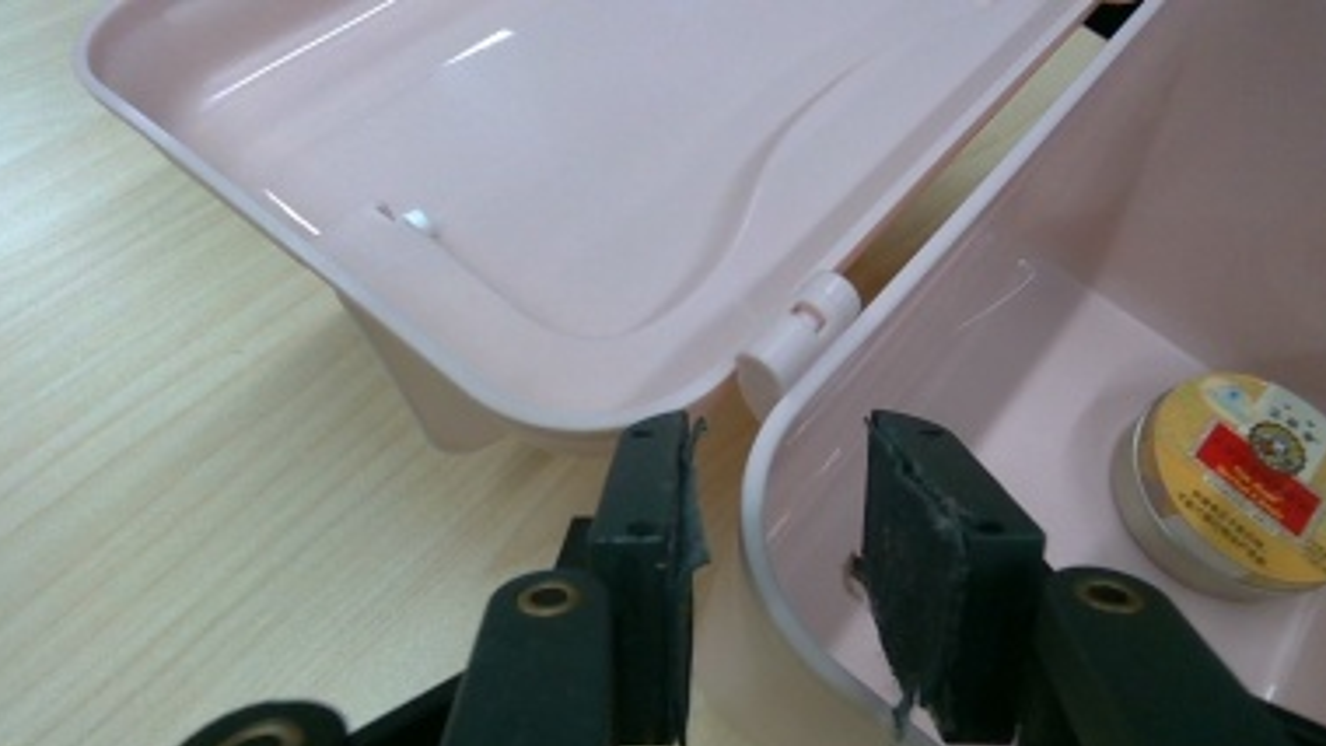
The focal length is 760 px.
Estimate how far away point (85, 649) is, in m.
0.196
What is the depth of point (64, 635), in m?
0.196
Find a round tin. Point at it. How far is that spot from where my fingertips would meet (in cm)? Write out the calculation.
Where the fingertips would meet: pixel (785, 471), depth: about 11.4 cm
Round tin: pixel (1243, 499), depth: about 22.6 cm
Ahead = object depth - fingertip depth = 22.6 - 11.4 = 11.2 cm
Right of the fingertips: about 14.7 cm
Down from the fingertips: about 1.6 cm
Distance = sqrt(ahead^2 + right^2 + down^2) = sqrt(11.2^2 + 14.7^2 + 1.6^2) = 18.5 cm
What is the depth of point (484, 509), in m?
0.224
